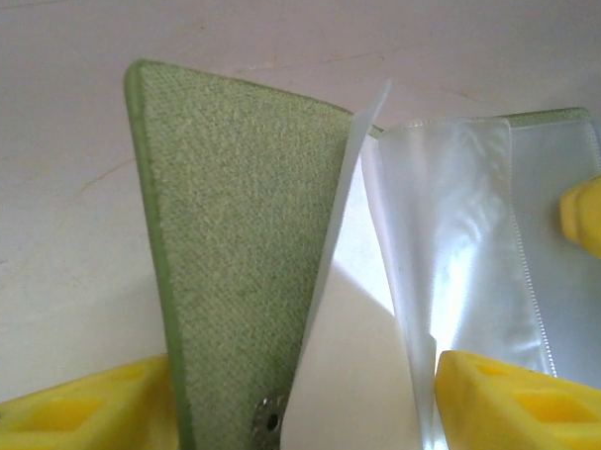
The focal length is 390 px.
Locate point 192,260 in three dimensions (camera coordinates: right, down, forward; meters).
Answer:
(-0.023, 0.008, 0.085)

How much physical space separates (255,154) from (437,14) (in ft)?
0.260

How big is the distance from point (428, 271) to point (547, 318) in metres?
0.045

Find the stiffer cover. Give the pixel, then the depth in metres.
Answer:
(234, 237), 0.090 metres

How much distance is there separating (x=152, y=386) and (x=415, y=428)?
0.071 meters

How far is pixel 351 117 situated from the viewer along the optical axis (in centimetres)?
11.4

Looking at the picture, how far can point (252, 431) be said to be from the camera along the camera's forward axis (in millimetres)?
86

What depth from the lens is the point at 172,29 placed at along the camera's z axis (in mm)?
105

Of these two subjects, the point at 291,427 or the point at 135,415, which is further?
the point at 291,427

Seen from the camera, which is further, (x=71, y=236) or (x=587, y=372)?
(x=587, y=372)

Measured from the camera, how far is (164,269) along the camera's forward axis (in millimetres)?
82

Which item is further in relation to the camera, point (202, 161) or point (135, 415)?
point (202, 161)

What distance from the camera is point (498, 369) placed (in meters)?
0.078

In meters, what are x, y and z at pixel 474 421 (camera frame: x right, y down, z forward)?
(0.032, 0.037, 0.071)

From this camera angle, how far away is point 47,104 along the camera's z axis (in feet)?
0.312

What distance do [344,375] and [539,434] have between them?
5.2cm

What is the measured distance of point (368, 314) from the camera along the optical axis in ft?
0.346

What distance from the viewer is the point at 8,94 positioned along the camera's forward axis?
3.68 inches
